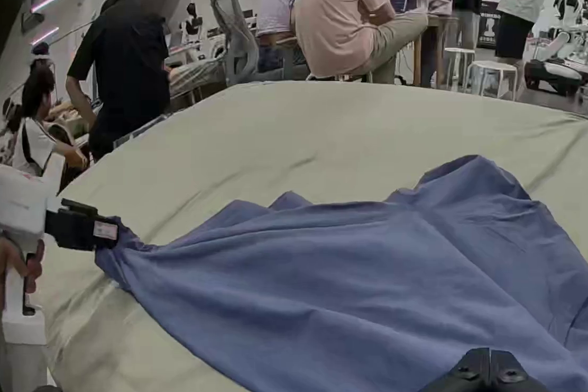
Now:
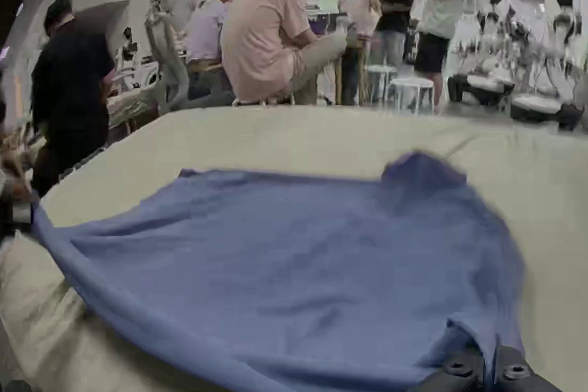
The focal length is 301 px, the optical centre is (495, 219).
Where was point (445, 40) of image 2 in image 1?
[529, 23]
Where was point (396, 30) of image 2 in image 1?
[473, 12]
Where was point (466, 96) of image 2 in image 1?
[543, 83]
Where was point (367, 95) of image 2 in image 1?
[443, 77]
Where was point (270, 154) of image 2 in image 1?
[356, 139]
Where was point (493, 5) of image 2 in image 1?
out of view
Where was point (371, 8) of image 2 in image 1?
out of view
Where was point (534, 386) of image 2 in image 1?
on the gripper
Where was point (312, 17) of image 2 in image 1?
out of view
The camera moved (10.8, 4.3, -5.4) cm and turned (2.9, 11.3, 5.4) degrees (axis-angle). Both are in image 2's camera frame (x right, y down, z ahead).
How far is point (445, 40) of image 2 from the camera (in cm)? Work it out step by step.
In image 1: (529, 23)
Lens distortion: too large to triangulate
Depth ≈ 210.8 cm
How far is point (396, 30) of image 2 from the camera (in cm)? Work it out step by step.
In image 1: (473, 12)
Lens distortion: too large to triangulate
Depth ≈ 257.2 cm
